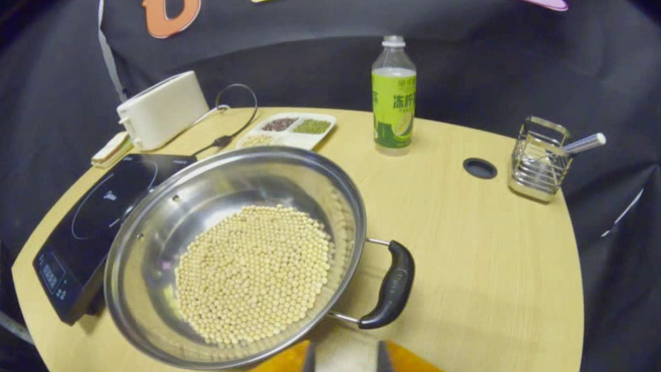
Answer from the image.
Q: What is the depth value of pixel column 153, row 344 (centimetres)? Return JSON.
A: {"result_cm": 15.6}
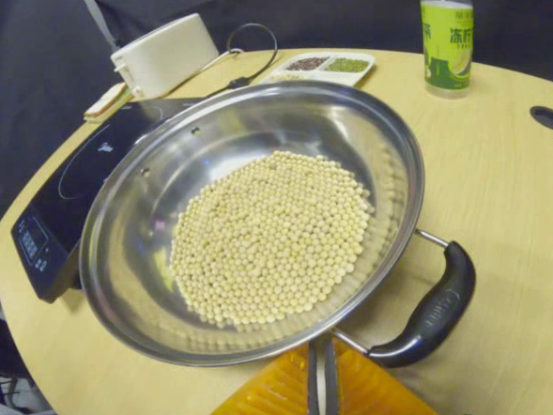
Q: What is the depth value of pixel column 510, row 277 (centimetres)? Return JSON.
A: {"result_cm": 17.0}
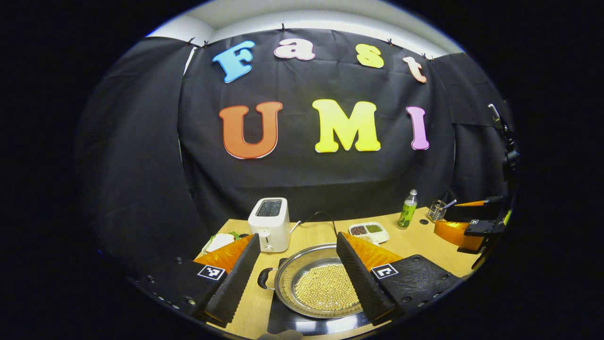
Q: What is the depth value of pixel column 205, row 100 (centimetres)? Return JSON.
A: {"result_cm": 58.9}
